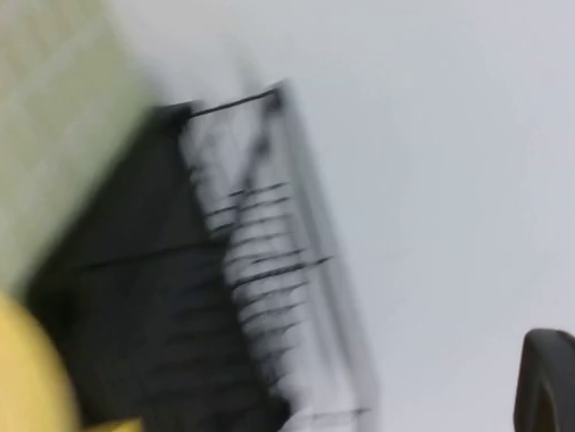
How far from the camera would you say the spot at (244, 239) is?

It's about 29.9 in away.

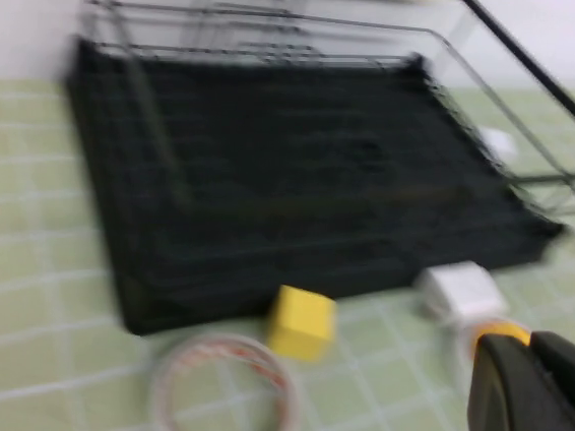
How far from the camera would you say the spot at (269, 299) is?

It's about 18.3 in away.

